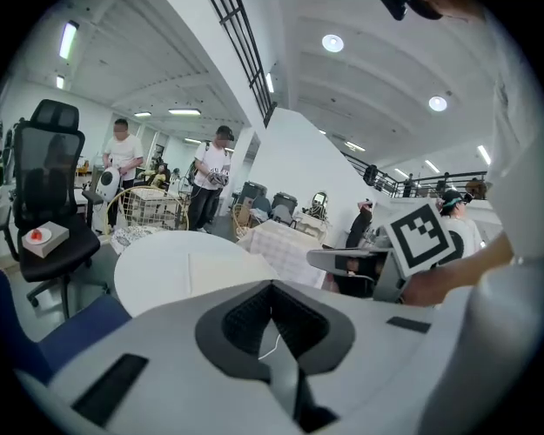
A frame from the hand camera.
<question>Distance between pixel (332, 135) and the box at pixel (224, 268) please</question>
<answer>About 28.4 ft.</answer>
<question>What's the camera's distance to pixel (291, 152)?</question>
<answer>About 11.8 ft.</answer>
